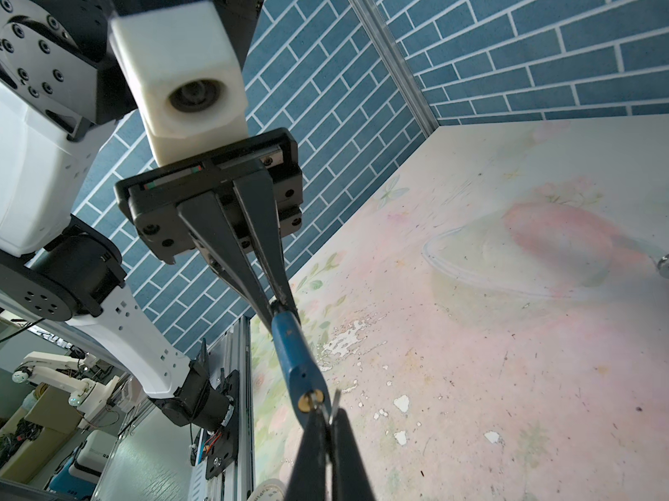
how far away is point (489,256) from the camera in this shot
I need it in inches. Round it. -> The depth is 16 inches.
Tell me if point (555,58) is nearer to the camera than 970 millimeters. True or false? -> true
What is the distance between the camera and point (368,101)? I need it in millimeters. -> It's about 744 millimeters away.
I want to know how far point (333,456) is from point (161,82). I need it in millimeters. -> Around 102 millimeters.
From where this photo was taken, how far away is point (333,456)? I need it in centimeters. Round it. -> Close to 7 centimeters.
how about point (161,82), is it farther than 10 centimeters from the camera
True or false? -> false
